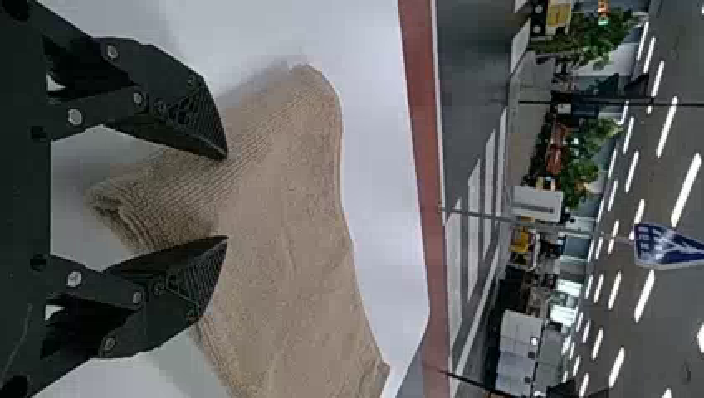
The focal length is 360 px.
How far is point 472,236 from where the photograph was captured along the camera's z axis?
5158 mm

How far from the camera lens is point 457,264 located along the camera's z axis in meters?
4.61

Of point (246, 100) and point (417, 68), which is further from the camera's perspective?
point (417, 68)

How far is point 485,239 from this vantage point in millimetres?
6080

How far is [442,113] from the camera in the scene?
128.59 inches

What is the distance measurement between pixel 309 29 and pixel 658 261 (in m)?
3.11

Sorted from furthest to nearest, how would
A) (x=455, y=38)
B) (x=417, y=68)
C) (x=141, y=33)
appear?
(x=455, y=38)
(x=417, y=68)
(x=141, y=33)

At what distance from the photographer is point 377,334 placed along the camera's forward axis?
51.9 cm

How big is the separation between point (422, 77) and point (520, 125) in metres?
5.65

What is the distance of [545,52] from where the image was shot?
24.391 feet

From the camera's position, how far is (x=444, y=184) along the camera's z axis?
141.84 inches

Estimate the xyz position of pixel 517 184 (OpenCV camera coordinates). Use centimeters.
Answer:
(382.0, -29.5, 830.1)

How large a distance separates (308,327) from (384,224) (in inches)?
7.55

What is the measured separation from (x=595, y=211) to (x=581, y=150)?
2173mm

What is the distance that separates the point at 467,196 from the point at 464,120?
3.492 feet

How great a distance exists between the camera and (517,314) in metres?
7.60

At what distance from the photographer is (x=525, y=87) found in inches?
263.74

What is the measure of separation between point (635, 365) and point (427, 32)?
7.23m

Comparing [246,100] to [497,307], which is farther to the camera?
[497,307]

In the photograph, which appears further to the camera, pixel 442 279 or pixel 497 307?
pixel 497 307

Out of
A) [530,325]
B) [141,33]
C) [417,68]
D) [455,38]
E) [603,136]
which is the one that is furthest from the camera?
[603,136]

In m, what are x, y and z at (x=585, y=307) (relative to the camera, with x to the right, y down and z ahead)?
(6.913, 3.271, 10.568)

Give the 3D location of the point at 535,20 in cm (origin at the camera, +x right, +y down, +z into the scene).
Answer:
(385.9, -373.2, 750.3)
